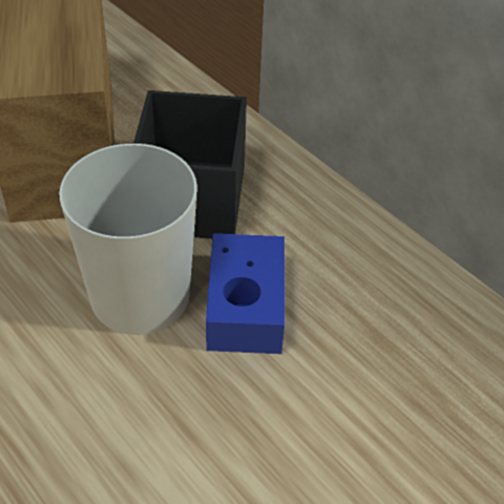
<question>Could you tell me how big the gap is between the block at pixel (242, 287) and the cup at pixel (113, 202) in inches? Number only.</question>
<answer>0.4</answer>
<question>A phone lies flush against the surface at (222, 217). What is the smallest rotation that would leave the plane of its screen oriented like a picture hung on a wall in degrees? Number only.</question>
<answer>0</answer>
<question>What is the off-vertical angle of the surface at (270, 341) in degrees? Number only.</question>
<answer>0</answer>
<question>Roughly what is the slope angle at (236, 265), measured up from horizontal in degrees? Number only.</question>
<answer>0</answer>
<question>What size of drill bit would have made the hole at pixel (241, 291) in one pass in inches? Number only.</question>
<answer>0.8</answer>
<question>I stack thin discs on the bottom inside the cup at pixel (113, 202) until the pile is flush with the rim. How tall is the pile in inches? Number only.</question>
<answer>3.2</answer>
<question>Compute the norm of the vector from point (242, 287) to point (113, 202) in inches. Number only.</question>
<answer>3.4</answer>
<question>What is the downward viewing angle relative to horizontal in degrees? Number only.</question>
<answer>48</answer>
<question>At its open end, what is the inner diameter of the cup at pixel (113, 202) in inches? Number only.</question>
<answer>2.6</answer>
